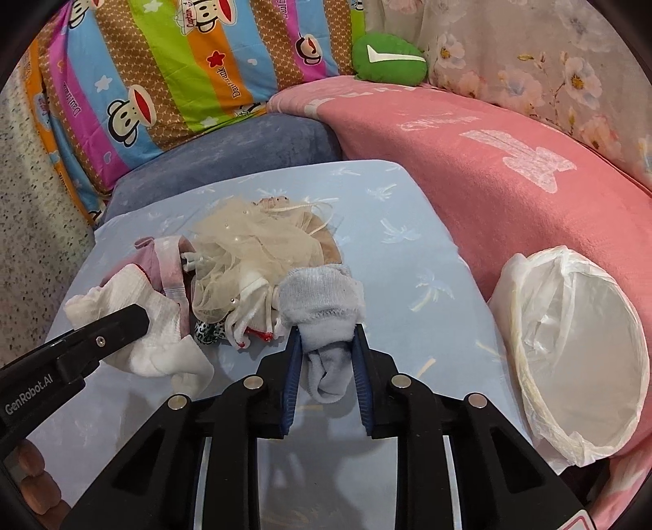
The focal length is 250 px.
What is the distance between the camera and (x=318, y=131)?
2.119 feet

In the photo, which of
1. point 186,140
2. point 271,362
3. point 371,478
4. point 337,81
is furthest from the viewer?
point 337,81

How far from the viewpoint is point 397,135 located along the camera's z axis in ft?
1.393

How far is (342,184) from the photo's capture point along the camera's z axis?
1.177 feet

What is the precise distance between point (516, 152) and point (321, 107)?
537mm

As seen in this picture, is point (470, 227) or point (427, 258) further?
point (470, 227)

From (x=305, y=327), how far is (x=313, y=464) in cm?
10.5

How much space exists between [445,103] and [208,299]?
2.649 feet

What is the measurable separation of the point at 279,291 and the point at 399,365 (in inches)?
4.30

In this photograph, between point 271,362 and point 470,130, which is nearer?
point 271,362

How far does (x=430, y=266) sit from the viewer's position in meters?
0.238

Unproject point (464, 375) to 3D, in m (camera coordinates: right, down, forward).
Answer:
(0.104, 0.078, 0.161)

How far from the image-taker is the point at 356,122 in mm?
516

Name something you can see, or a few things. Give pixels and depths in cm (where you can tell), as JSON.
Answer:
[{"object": "plastic bag", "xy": [579, 367]}, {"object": "striped monkey-print pillow", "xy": [170, 62]}, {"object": "pink blanket", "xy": [468, 171], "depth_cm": 32.6}, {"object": "grey sock", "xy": [322, 309], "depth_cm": 11.1}]

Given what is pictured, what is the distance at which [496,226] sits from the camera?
31.9 centimetres

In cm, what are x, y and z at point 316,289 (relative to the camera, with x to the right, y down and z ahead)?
(-0.5, 0.7, 11.5)

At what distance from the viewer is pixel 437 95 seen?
2.146ft

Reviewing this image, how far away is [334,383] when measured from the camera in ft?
0.400
